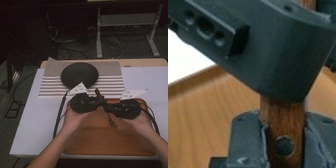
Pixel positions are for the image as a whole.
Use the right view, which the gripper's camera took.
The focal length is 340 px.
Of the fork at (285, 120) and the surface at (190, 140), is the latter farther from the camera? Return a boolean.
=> True
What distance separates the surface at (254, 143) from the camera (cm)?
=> Close to 7.6cm.
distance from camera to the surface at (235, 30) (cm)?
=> Roughly 8.4cm from the viewpoint.
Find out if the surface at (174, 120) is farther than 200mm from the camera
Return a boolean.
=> True
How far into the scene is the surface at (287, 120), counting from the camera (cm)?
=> 8.5cm or so.
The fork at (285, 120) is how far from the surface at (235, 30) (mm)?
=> Just about 25mm.
